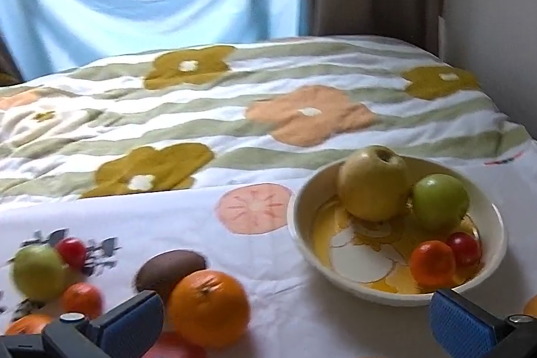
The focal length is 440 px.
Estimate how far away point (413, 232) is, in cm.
40.2
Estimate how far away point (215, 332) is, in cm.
29.6
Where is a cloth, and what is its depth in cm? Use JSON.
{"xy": [280, 352], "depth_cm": 31.4}
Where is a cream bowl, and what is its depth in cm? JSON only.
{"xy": [493, 253], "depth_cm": 35.2}
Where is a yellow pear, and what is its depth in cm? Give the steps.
Pixel: (373, 180)
Endpoints: (366, 221), (381, 146)
Span in the image = sqrt((381 - 366)^2 + (221 - 146)^2) = 76 px
True span: about 7.3 cm
Depth = focal length * true span / span in the image = 440 * 7.3 / 76 = 42.3 cm
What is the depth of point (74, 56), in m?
1.524
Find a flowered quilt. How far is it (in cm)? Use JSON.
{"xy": [187, 119], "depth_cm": 98.9}
